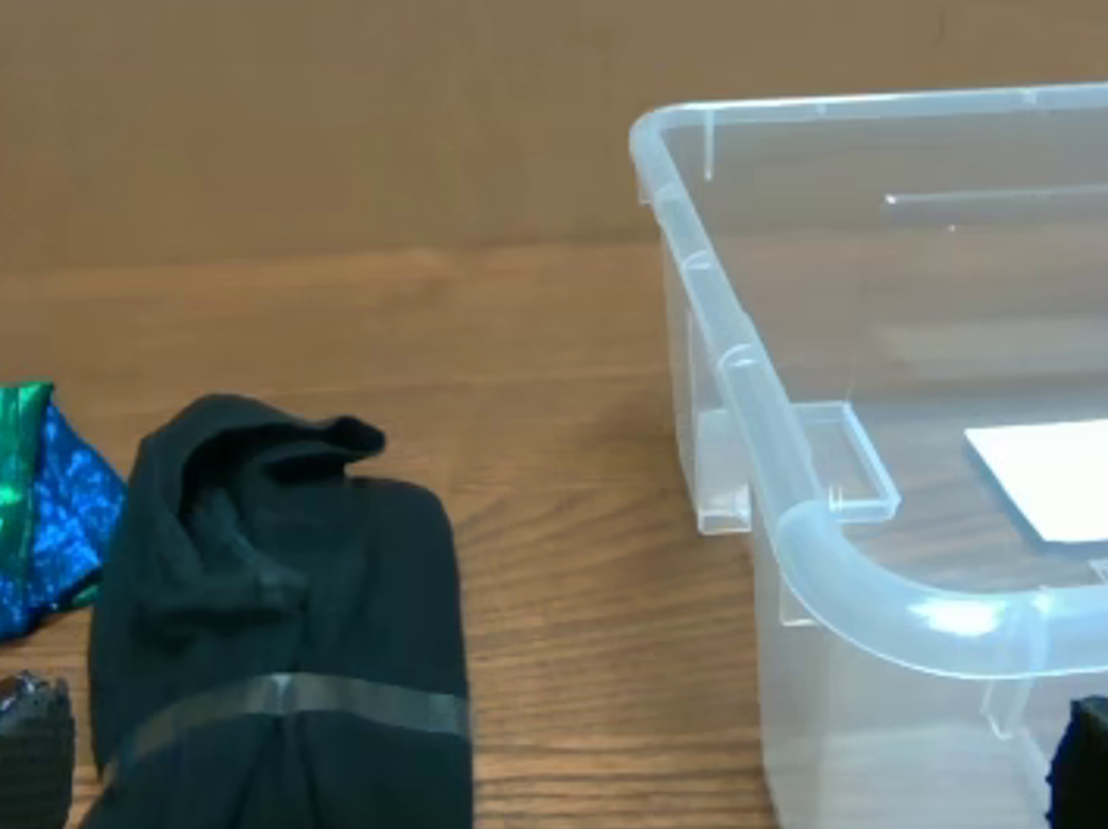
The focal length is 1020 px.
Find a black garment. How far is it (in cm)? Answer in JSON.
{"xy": [280, 827], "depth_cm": 24.8}
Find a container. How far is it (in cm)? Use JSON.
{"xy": [968, 261], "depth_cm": 40.3}
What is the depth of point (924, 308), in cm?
41.3
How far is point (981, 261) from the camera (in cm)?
40.4
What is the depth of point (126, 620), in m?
0.306
